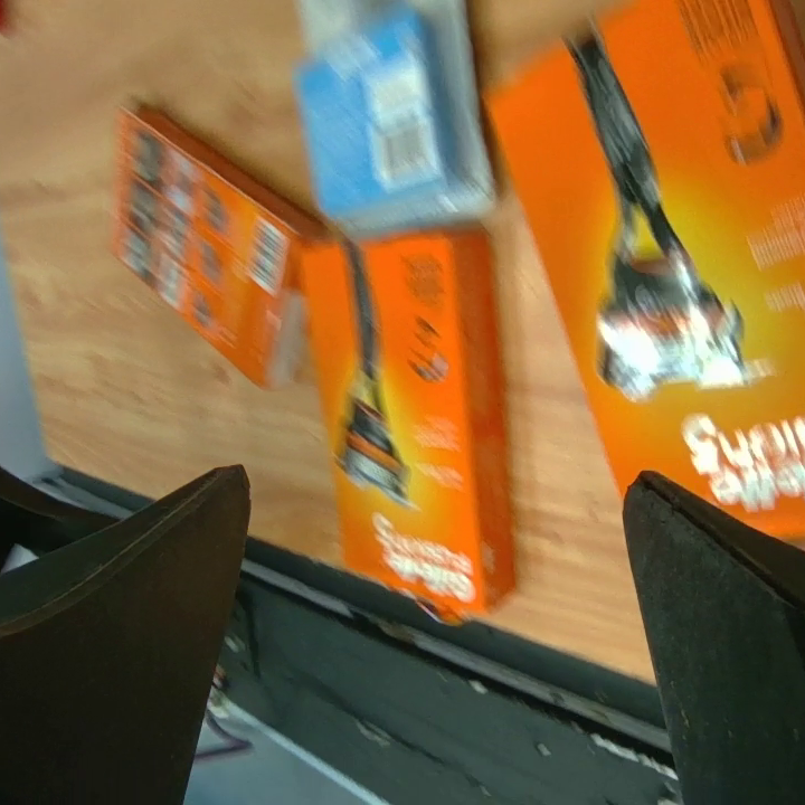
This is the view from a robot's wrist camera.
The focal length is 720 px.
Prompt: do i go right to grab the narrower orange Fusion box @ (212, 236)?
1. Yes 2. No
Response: 2.

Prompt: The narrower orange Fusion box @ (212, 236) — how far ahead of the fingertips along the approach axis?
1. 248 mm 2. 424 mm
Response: 1.

